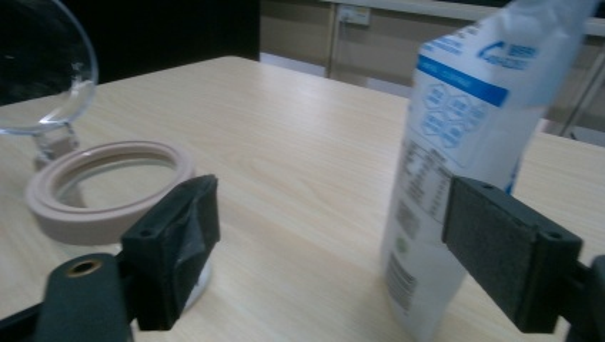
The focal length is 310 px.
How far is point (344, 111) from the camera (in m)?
0.495
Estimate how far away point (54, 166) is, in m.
0.167
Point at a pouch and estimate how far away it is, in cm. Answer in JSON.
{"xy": [457, 150], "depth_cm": 14.2}
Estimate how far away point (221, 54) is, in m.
1.228
